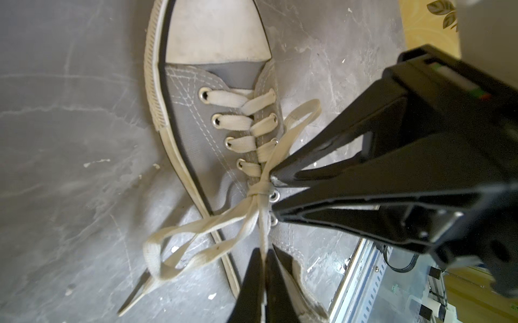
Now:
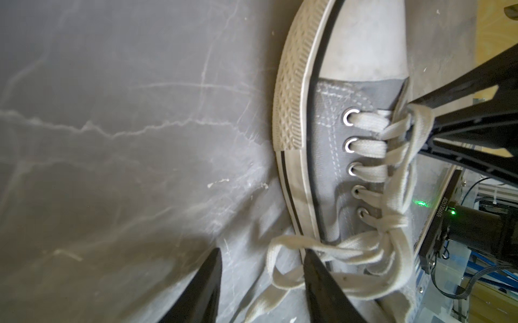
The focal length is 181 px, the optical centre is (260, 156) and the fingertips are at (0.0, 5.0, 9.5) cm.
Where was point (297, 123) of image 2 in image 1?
[157, 104]
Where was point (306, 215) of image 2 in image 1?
[191, 188]
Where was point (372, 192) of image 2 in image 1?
[247, 163]
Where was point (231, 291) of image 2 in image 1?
[127, 265]
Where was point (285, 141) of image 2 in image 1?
[155, 122]
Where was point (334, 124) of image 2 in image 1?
[193, 103]
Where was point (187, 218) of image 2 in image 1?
[62, 194]
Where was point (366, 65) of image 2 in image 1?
[206, 49]
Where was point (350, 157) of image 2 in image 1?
[222, 133]
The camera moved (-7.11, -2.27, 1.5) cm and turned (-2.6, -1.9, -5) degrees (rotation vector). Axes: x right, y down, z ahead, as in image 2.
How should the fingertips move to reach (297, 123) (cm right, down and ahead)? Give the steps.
Match in image 1: (157, 104)
Lens distortion: small
With the camera's turn undone = (157, 104) rotated by (2.6, 1.9, 5) degrees = (169, 87)
Parallax in x = 169 − 297 = -128 px
Pixels from centre = 169 − 260 = -91 px
Depth = (focal length × move right − pixels from centre × move ahead) ÷ parallax = (181 × (-7.11) − (-91) × 1.5) ÷ (-128) = (-1286.91 − (-136.5)) ÷ (-128) = -1150.41 ÷ (-128) = 9.0 cm
Right of the camera ≈ 1.9 cm
Down from the camera ≈ -1.5 cm
From the fingertips = (right, down, depth) − fingertips = (1.9, -1.5, 9.0) − (0.0, 5.0, 9.5) = (1.9, -6.5, -0.5) cm
Is that point where the fingertips would close? no
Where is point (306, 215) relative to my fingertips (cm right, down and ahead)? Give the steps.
Match in image 1: (191, 188)
Lens distortion: small
With the camera's turn undone = (191, 188) rotated by (2.6, 1.9, 5) degrees = (196, 174)
Parallax in x = 196 − 306 = -110 px
Pixels from centre = 196 − 260 = -64 px
Depth = (focal length × move right − pixels from centre × move ahead) ÷ parallax = (181 × (-7.11) − (-64) × 1.5) ÷ (-110) = (-1286.91 − (-96)) ÷ (-110) = -1190.91 ÷ (-110) = 10.8 cm
Right of the camera ≈ 2.7 cm
Down from the camera ≈ 3.3 cm
From the fingertips = (right, down, depth) − fingertips = (2.7, 3.3, 10.8) − (0.0, 5.0, 9.5) = (2.7, -1.7, 1.3) cm
Is that point where the fingertips would close? no
